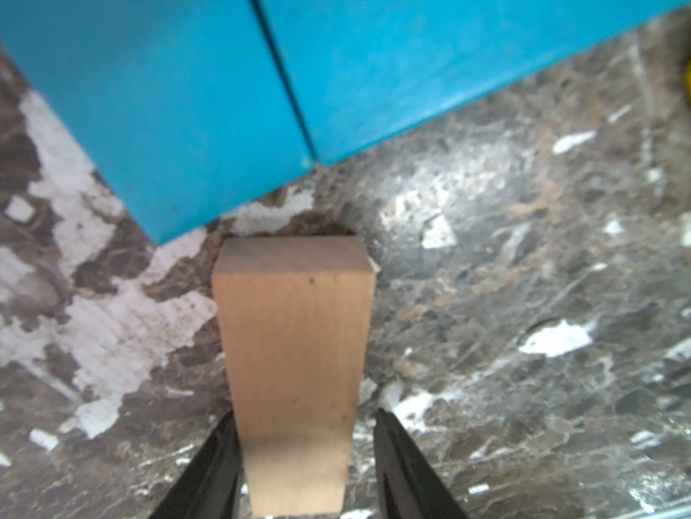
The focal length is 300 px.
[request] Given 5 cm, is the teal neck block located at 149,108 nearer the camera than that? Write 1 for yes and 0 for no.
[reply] 1
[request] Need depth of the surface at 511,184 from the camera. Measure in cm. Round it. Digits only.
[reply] 7
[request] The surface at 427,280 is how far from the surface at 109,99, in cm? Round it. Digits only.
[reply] 7
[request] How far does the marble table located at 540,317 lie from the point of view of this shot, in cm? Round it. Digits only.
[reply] 9
